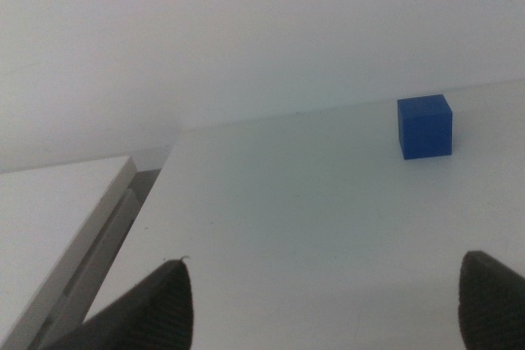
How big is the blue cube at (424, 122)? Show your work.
Real size ~ 6.5 cm
Edges: (422, 97), (428, 157)
Apparent size = sqrt((428 - 422)**2 + (157 - 97)**2) = 60 px
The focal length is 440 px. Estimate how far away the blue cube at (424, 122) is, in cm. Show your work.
Depth = focal length * real size / apparent size = 440 * 6.5 / 60 = 47.7 cm
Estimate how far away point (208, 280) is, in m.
0.371
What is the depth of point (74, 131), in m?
0.640
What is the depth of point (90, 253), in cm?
45.7
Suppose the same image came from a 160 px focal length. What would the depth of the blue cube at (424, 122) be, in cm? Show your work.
Depth = focal length * real size / apparent size = 160 * 6.5 / 60 = 17.3 cm
